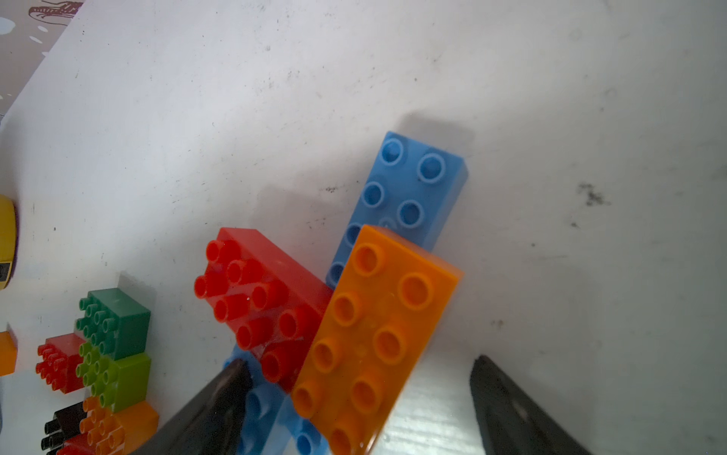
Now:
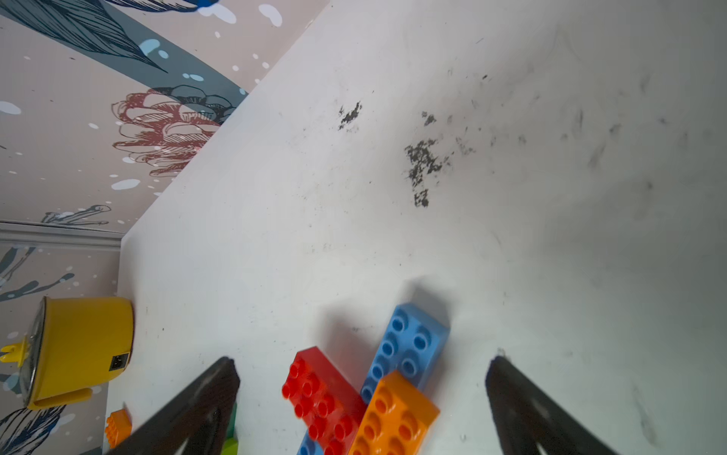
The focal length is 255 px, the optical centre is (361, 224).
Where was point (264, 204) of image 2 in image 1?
[199, 30]
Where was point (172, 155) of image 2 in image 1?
out of view
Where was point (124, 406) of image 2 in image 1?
[8, 328]
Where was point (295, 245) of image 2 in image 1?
[243, 83]
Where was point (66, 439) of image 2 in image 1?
out of view
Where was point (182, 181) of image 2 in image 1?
[79, 24]
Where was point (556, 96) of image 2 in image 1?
out of view
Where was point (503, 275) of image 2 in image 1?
[609, 63]
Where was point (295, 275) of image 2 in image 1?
[241, 126]
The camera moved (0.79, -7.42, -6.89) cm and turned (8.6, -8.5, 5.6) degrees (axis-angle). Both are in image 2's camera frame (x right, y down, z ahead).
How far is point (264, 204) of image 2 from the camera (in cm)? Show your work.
Same point in image 1: (199, 30)
Lens distortion: small, but non-square pixels can throw off triangulation
Estimated depth ≈ 30.3 cm
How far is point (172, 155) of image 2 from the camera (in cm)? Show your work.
Same point in image 1: out of view, so can't triangulate
Estimated depth ≈ 49.0 cm
